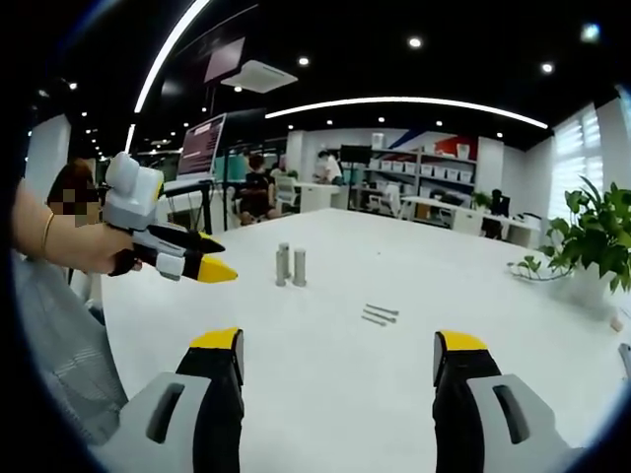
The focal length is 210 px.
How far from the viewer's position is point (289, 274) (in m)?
0.393

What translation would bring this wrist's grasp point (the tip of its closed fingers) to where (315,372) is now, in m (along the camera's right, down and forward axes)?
(-0.017, 0.076, 0.062)

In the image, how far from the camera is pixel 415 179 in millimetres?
4791

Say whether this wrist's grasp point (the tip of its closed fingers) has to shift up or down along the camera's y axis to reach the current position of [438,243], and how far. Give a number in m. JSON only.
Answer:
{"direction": "up", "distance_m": 0.051}

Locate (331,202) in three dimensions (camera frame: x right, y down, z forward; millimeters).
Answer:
(64, -759, 4086)

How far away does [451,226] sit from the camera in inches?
109.80

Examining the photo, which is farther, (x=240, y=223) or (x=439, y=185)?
(x=439, y=185)

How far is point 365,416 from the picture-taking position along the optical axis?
0.447ft

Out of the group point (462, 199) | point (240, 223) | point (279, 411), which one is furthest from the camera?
point (462, 199)

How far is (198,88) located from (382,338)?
14.411ft

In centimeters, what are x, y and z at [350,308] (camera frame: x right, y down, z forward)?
(3.3, 10.4, 30.6)

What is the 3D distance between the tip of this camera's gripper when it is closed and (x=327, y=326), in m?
0.148

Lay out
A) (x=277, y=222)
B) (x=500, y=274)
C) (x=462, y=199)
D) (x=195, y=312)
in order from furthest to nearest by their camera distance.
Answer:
1. (x=462, y=199)
2. (x=277, y=222)
3. (x=500, y=274)
4. (x=195, y=312)

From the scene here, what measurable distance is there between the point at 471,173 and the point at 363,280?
527.9cm

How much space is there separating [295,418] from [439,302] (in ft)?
0.992

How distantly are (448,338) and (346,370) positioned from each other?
122 millimetres

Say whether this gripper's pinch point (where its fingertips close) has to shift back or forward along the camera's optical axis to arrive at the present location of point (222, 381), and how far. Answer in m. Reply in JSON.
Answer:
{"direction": "back", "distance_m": 0.044}

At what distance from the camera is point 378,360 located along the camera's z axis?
208mm

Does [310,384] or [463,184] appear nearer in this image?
[310,384]

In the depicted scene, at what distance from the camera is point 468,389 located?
0.063 meters

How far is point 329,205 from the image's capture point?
152.08 inches

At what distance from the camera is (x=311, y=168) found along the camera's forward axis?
237.17 inches

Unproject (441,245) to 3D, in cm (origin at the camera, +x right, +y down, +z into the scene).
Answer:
(39.5, 1.7, 66.0)

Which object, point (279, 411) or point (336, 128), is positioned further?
point (336, 128)

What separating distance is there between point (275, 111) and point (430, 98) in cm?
344.3

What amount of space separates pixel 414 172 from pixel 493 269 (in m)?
4.967

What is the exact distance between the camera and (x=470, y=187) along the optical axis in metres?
4.115
